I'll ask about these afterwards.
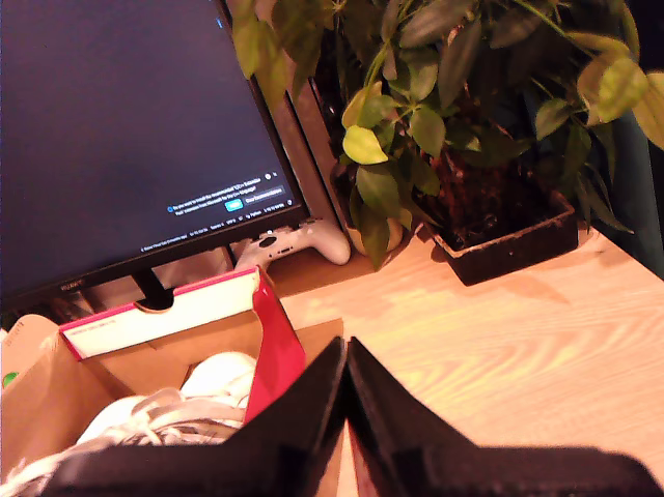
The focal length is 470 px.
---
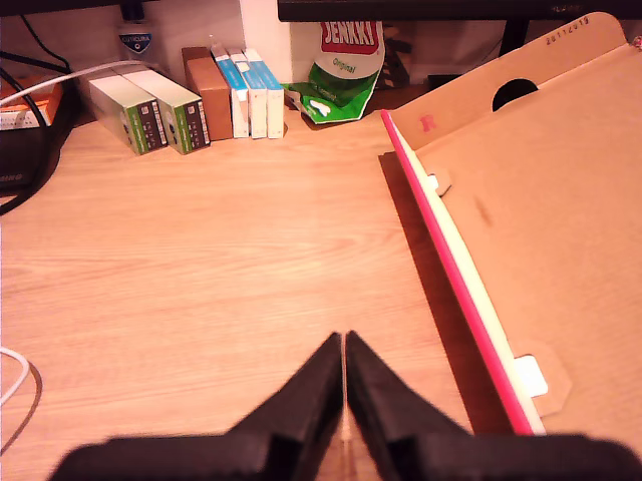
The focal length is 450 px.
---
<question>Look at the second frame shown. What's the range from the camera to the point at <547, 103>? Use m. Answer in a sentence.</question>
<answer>The distance from the camera to the point at <547, 103> is 0.370 m.</answer>
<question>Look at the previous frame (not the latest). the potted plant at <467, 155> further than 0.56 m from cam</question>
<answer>No</answer>
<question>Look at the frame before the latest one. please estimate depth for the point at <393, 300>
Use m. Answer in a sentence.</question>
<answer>Looking through the camera, the point at <393, 300> is about 0.491 m away.</answer>
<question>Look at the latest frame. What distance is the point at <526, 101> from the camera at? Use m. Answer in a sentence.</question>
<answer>As far as I can tell, the point at <526, 101> is 0.385 m from the camera.</answer>
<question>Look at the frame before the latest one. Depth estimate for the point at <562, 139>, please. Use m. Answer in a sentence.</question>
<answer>The point at <562, 139> appears at a camera distance of 0.408 m.</answer>
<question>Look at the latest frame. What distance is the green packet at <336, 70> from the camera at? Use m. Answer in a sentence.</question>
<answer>The estimated depth of the green packet at <336, 70> from the camera is 0.554 m.</answer>
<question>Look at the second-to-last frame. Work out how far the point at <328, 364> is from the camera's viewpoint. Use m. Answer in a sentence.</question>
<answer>The point at <328, 364> lies at roughly 0.110 m from the camera.</answer>
